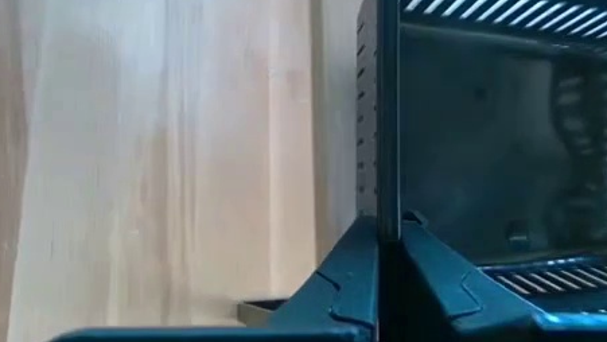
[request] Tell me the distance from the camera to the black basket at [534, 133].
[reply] about 19 centimetres
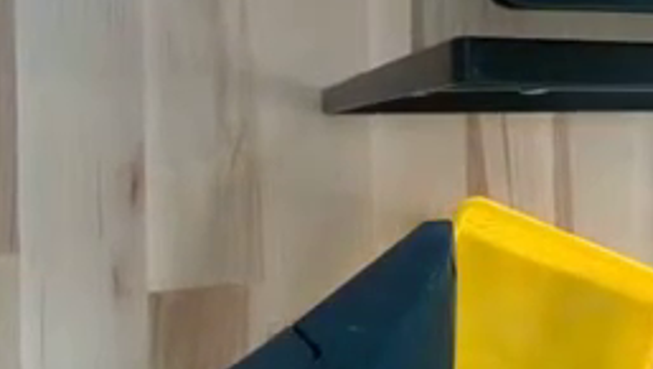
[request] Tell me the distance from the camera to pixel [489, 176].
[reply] about 37 centimetres
